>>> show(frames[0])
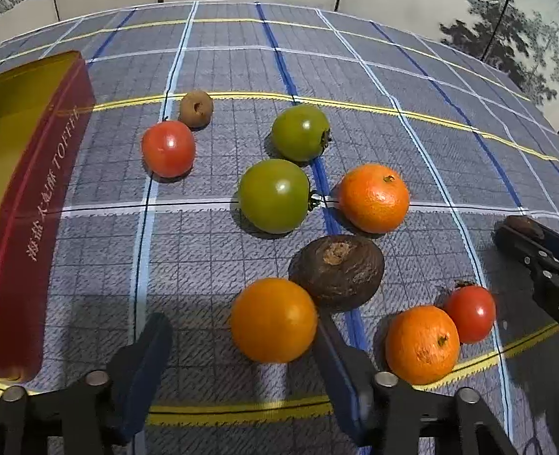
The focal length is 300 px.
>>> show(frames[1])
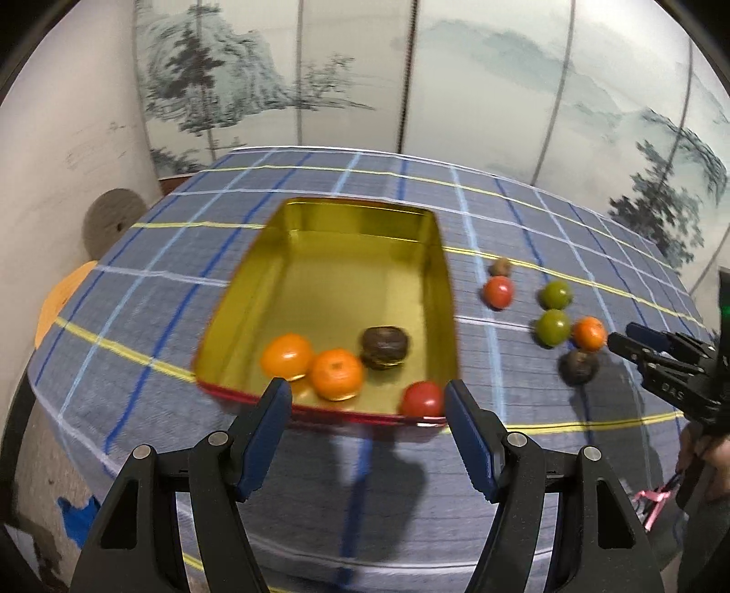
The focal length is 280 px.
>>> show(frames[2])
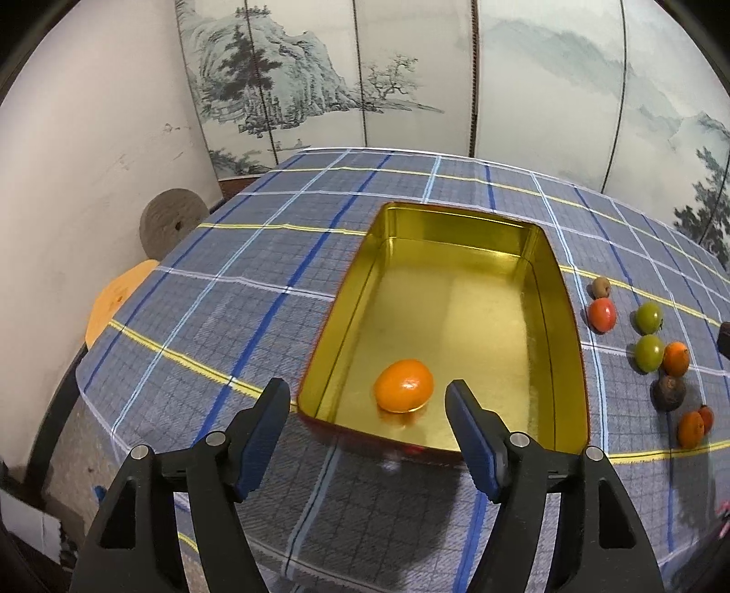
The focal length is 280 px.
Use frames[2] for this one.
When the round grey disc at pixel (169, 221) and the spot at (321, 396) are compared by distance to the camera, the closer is the spot at (321, 396).
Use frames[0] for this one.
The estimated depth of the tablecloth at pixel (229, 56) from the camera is 270 millimetres.
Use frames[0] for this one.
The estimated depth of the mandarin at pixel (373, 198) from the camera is 149 millimetres.
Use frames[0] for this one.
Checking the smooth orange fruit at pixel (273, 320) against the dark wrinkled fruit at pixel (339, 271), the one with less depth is the smooth orange fruit.
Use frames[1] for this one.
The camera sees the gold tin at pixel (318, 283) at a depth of 279 millimetres.
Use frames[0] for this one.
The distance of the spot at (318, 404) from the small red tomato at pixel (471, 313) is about 87 millimetres.
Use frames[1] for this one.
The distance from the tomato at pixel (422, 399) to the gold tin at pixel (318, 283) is 160 millimetres.
